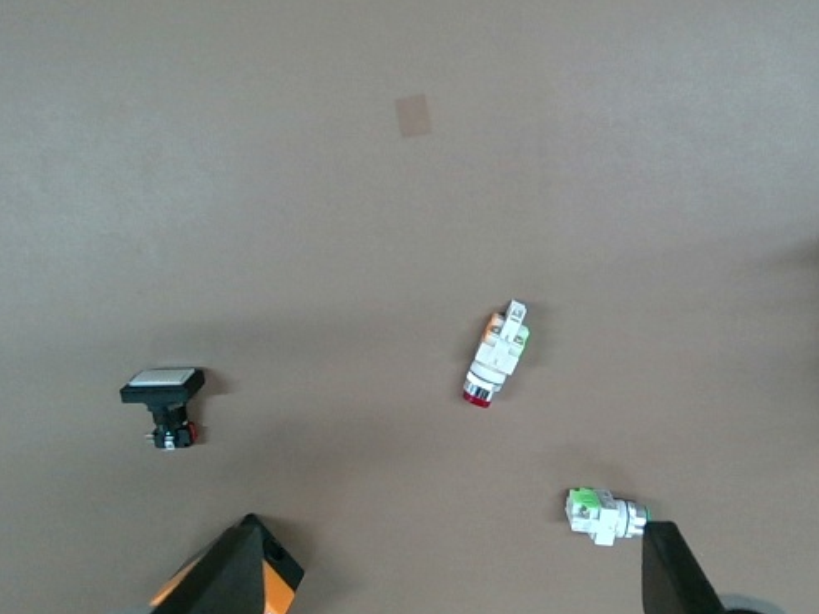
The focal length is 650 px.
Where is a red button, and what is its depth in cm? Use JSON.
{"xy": [495, 357], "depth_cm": 47.1}
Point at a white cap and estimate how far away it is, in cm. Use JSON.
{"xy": [163, 397], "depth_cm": 47.1}
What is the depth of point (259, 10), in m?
0.466
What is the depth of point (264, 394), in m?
0.508
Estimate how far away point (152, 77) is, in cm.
47.1
